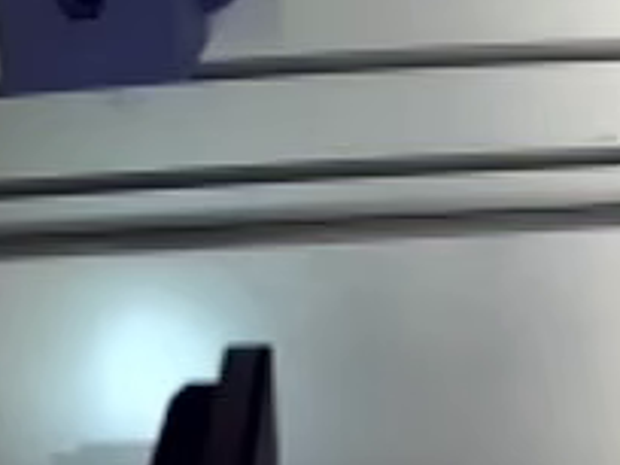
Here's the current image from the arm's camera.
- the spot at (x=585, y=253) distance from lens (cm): 53.2
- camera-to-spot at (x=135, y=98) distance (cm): 52.4
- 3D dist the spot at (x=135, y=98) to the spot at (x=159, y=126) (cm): 1.7
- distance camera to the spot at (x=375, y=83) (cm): 51.6
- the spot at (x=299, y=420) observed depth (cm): 57.2
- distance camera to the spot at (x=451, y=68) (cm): 51.3
